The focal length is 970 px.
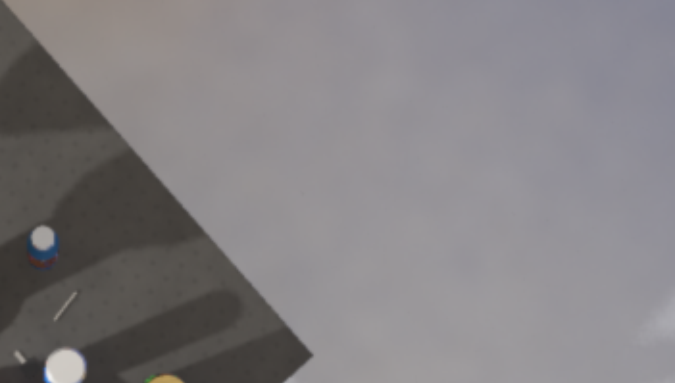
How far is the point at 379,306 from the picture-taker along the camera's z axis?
236.4cm

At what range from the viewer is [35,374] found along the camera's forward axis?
51.42 inches

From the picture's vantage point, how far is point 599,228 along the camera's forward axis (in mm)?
2592

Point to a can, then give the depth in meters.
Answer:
(66, 370), 1.196 meters

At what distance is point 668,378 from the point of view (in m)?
2.54

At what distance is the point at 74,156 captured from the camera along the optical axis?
1.41 m

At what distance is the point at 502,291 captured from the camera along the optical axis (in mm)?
2468

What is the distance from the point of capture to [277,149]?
7.859 feet

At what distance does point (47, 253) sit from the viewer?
126.9 cm
